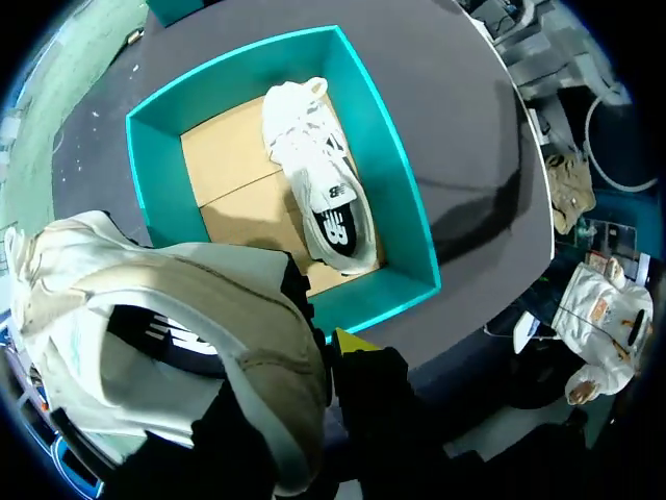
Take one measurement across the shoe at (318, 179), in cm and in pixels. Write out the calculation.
Physical size ≈ 7.4 cm
Endpoints: (292, 188), (351, 168)
Size in the image = √((351 - 292)² + (188 - 168)²) = 62 px
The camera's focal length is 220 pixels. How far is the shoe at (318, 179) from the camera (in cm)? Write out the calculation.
Distance from the camera = focal length × physical size / size in the image = 220 × 7.4 / 62 = 26.3 cm
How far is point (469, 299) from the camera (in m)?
0.421
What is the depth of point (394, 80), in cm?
31.7
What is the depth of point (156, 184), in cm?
21.4
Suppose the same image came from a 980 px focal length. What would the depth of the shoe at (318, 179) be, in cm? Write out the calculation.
Distance from the camera = focal length × physical size / size in the image = 980 × 7.4 / 62 = 117.0 cm
